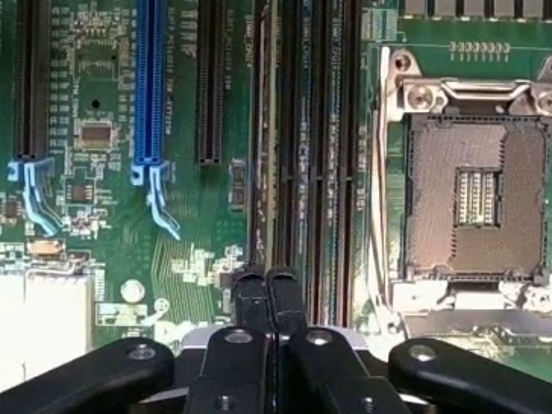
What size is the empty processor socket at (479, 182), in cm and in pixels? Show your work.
Actual size ≈ 5.7 cm
Endpoints: (477, 280), (481, 118)
Size in the image = √((481 − 477)² + (280 − 118)²) = 162 px
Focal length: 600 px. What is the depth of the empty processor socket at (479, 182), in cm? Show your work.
Depth = focal length × actual size ÷ size in the image = 600 × 5.7 ÷ 162 = 21.1 cm
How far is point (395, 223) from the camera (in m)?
0.209
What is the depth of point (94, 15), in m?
0.209
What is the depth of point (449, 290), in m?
0.209
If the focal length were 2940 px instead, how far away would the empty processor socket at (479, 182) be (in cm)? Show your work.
Depth = focal length × actual size ÷ size in the image = 2940 × 5.7 ÷ 162 = 103.4 cm
